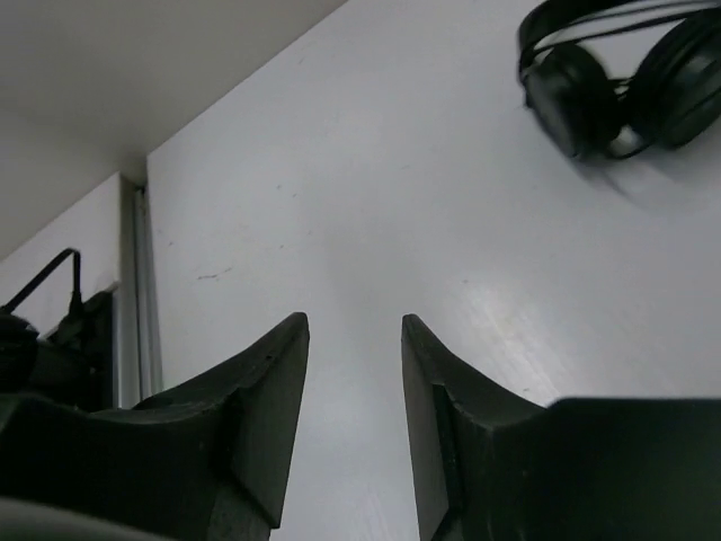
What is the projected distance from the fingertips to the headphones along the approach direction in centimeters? Around 13.5 centimeters.
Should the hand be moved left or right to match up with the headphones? Right.
